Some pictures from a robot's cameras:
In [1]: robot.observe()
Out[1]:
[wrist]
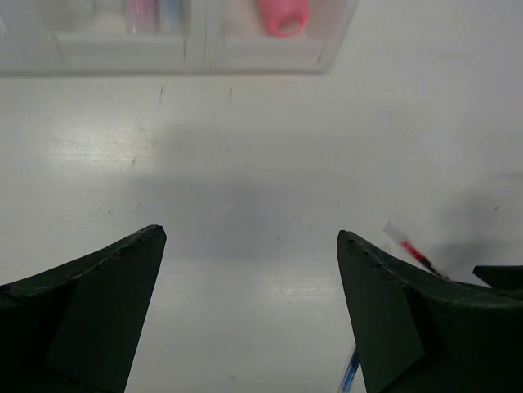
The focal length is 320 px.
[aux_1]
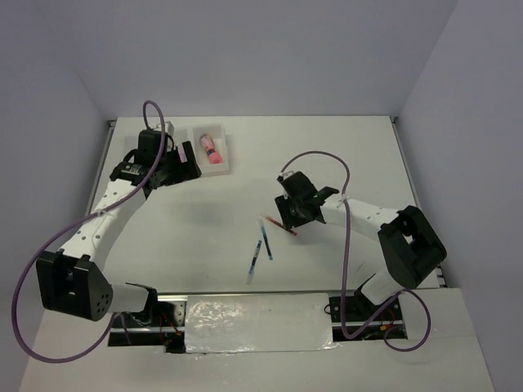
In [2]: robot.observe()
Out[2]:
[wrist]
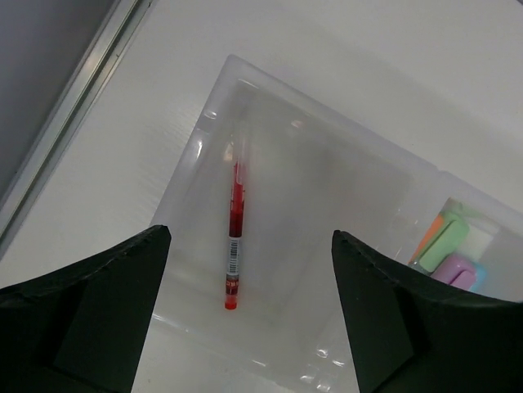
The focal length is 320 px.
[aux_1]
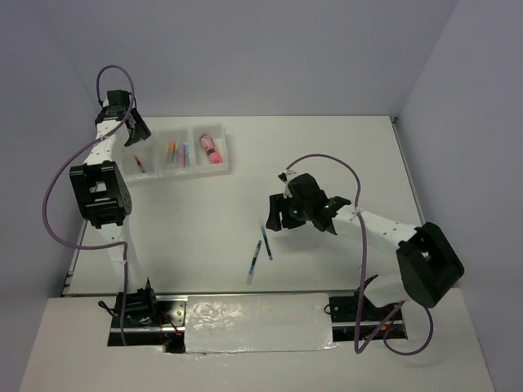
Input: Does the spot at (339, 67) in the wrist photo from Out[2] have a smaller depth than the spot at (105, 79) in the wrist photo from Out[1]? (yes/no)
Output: yes
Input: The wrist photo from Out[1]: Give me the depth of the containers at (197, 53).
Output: 26.2 centimetres
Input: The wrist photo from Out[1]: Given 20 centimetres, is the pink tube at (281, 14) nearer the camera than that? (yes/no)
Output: no
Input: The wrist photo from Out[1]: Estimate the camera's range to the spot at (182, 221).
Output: 31.3 centimetres
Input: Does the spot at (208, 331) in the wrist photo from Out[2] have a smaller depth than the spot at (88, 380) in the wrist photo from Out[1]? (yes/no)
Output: no
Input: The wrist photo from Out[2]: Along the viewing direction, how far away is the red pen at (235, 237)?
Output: 24.2 centimetres
